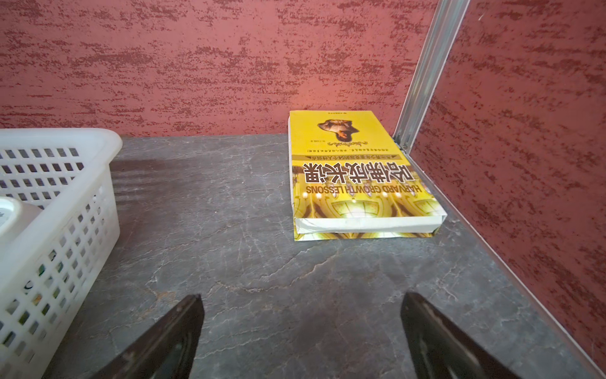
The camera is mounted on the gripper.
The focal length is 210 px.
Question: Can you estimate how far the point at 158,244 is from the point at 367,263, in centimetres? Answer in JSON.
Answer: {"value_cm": 23.4}

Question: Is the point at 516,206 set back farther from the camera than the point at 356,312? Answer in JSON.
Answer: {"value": true}

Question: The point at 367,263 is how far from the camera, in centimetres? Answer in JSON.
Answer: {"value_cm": 23.3}

